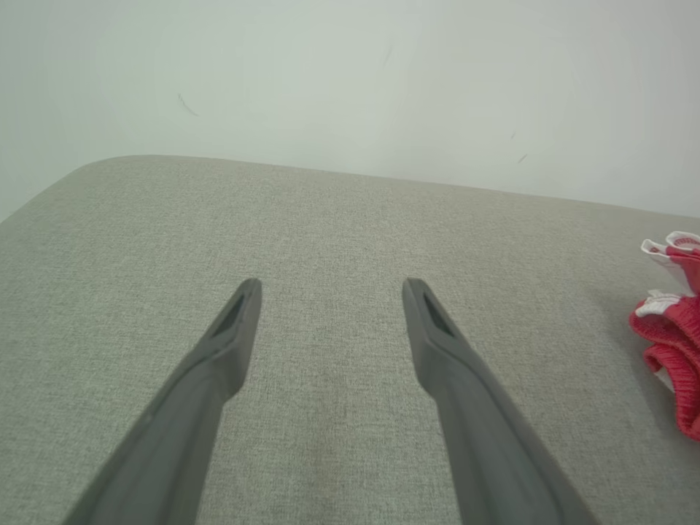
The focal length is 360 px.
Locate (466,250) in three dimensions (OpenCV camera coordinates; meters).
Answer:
(0.101, -0.011, 0.318)

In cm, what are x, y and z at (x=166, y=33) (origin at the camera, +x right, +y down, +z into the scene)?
(-26.1, -32.7, 47.8)

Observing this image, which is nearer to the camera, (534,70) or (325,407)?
(325,407)

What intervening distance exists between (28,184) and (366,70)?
2.079 ft

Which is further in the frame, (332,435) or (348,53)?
(348,53)

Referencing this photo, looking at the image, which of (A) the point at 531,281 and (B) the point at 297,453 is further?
(A) the point at 531,281

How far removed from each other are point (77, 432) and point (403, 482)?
162 millimetres

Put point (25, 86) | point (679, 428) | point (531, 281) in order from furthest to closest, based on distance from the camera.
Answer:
1. point (25, 86)
2. point (531, 281)
3. point (679, 428)

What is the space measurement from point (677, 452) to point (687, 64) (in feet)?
1.996

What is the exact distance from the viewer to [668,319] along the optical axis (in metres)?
0.240

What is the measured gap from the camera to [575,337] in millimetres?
257

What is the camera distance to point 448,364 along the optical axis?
0.082 m

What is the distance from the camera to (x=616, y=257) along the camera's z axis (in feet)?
1.154

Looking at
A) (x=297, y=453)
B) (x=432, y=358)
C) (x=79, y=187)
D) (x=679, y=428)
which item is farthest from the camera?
(x=79, y=187)

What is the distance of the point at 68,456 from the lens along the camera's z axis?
159 millimetres

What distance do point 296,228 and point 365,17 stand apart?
357mm

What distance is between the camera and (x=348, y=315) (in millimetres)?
242

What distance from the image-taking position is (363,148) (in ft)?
1.933

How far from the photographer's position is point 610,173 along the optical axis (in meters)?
0.634

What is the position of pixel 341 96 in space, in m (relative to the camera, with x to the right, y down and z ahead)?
(-0.013, -0.254, 0.539)

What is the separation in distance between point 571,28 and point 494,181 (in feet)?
0.786

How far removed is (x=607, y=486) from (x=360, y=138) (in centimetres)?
51.7

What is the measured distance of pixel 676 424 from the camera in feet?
0.722
